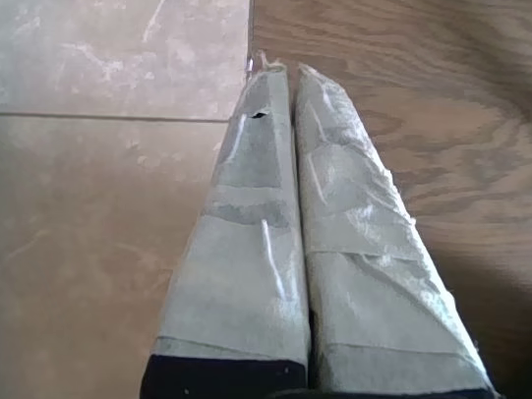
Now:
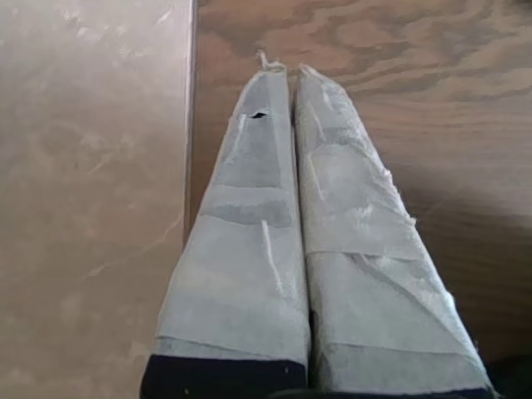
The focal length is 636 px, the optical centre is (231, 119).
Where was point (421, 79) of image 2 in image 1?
[456, 202]
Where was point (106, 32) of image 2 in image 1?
[164, 159]
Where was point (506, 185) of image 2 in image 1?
out of view
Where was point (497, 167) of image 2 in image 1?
[530, 285]
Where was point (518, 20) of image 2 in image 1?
out of view
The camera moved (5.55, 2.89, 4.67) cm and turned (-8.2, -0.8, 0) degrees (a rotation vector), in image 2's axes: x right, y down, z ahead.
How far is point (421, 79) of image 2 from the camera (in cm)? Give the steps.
In image 1: (456, 202)
Lens distortion: small
With the camera's turn undone = (456, 202) rotated by (8.2, 0.8, 0) degrees = (464, 111)
Shift in x = 464 − 421 = 43 px
Pixels from centre = 464 − 231 = 233 px
Depth = (focal length × move right − pixels from centre × move ahead) / shift = (636 × 5.55 − 233 × 4.67) / 43 = (3529.8 − 1088.11) / 43 = 2441.69 / 43 = 56.8 cm
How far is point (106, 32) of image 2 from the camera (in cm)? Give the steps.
In image 1: (164, 159)
Lens distortion: small
With the camera's turn undone = (164, 159) rotated by (8.2, 0.8, 0) degrees = (173, 68)
Shift in x = 173 − 106 = 67 px
Pixels from centre = 173 − 231 = -58 px
Depth = (focal length × move right − pixels from centre × move ahead) / shift = (636 × 5.55 − (-58) × 4.67) / 67 = (3529.8 − (-270.86)) / 67 = 3800.66 / 67 = 56.7 cm
